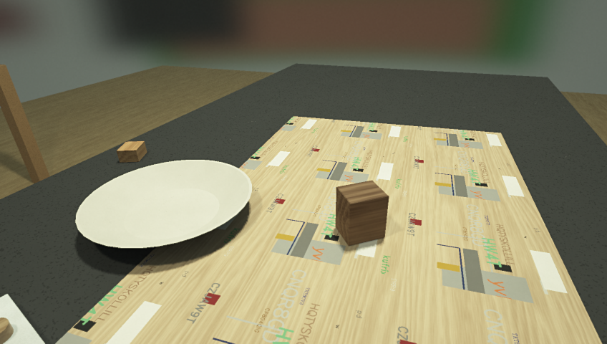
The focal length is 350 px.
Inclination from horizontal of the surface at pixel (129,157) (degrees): 90
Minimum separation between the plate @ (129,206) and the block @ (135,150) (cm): 8
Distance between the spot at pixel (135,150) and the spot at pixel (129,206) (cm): 14
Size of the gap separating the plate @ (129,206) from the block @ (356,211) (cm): 9
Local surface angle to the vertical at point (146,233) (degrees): 90
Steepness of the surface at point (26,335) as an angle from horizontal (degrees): 0
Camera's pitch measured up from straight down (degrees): 63
